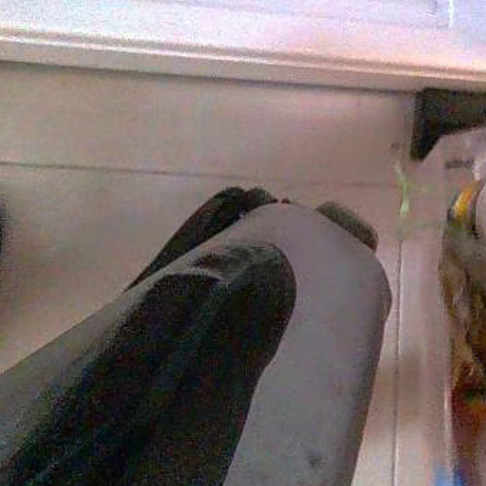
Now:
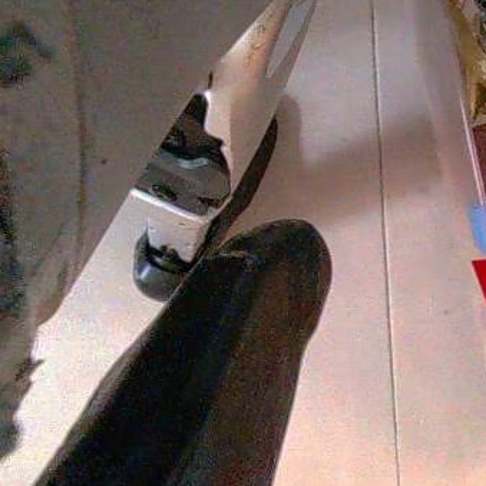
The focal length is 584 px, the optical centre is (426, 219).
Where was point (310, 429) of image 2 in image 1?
out of view
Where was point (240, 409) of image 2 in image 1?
on the gripper
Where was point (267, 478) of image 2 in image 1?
on the gripper
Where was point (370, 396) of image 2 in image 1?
out of view
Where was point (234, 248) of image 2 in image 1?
on the gripper
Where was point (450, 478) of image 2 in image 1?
out of view
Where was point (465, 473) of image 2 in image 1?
out of view
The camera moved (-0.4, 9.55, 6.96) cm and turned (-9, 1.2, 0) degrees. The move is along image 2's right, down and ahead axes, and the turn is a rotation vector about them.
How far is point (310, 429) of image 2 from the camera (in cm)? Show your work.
In image 1: out of view, so can't triangulate
Estimated depth: about 60.8 cm
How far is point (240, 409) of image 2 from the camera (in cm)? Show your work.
In image 1: it moves with the camera, so can't triangulate
Estimated depth: about 6.4 cm
